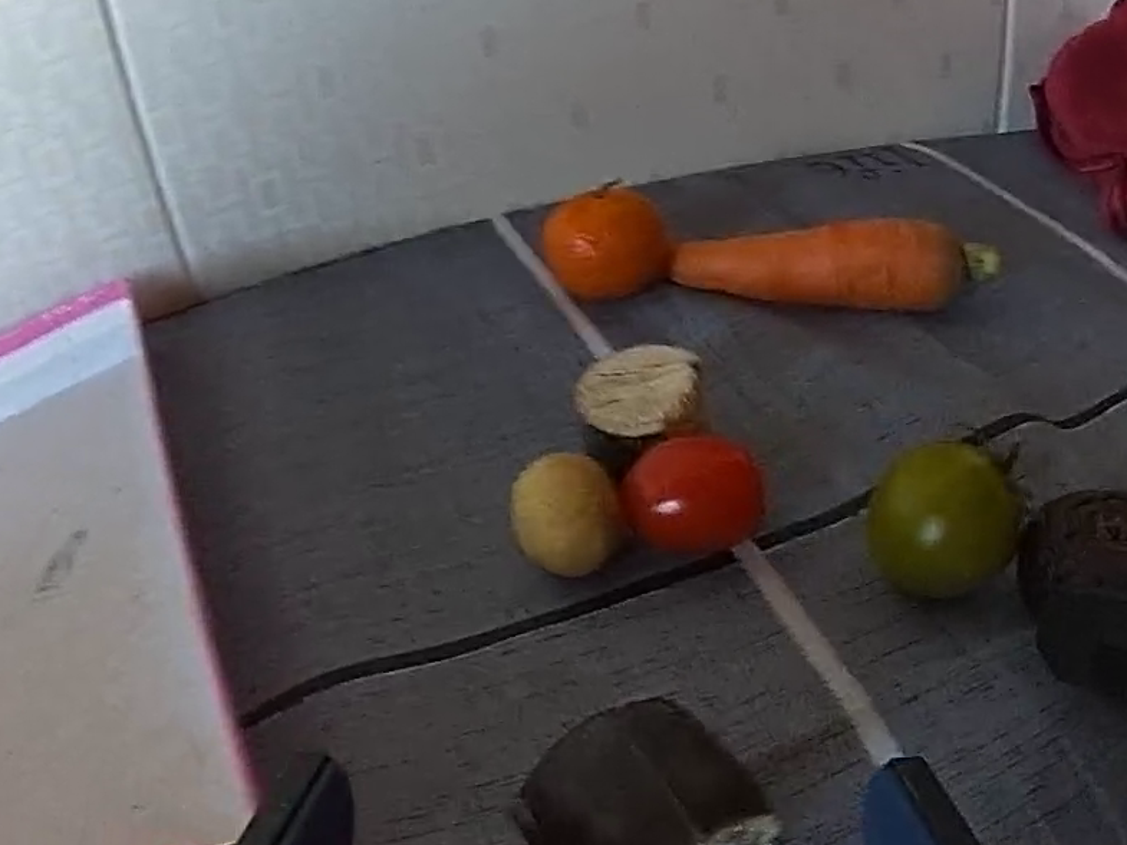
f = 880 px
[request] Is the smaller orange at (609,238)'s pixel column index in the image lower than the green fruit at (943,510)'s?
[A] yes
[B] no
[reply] A
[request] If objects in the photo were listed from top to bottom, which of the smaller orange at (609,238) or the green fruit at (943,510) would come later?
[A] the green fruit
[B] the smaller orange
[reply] A
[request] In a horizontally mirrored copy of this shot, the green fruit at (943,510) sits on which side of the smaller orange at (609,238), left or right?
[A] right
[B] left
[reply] B
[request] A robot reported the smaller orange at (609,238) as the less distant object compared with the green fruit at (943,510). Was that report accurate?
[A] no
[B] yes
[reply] A
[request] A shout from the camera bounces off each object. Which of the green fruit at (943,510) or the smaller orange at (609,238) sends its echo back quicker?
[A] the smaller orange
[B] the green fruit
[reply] B
